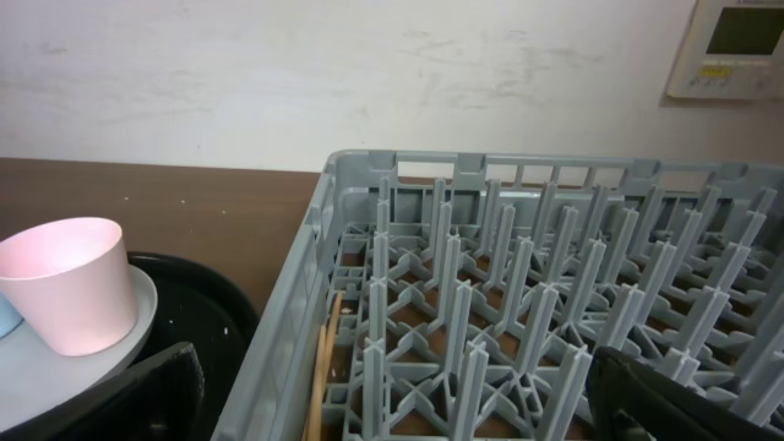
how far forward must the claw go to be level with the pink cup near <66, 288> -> 140 millimetres along the approach axis.
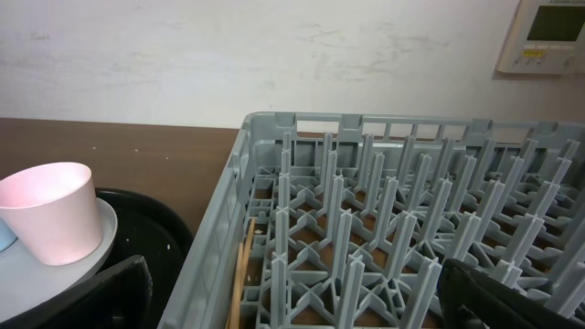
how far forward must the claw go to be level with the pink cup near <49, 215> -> 140 millimetres along the approach axis.
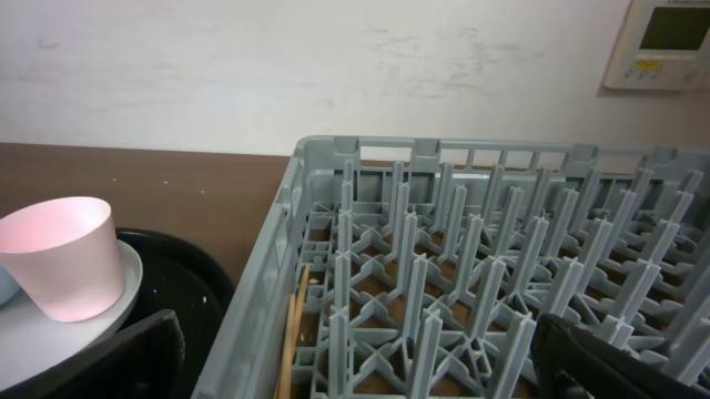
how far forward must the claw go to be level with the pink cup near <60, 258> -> 140 millimetres along the approach axis.
